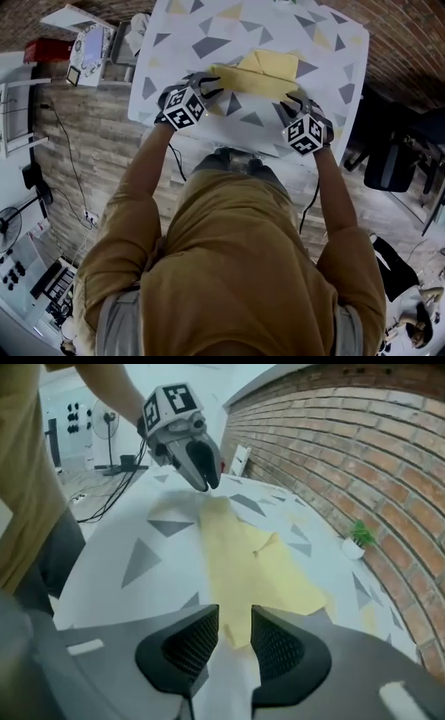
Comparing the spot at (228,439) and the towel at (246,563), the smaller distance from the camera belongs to the towel at (246,563).
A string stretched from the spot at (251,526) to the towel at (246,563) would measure 0.099 metres.
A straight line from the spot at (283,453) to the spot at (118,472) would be 2.885 metres long.
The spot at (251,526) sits 0.259 metres from the camera.
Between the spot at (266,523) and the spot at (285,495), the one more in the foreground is the spot at (266,523).
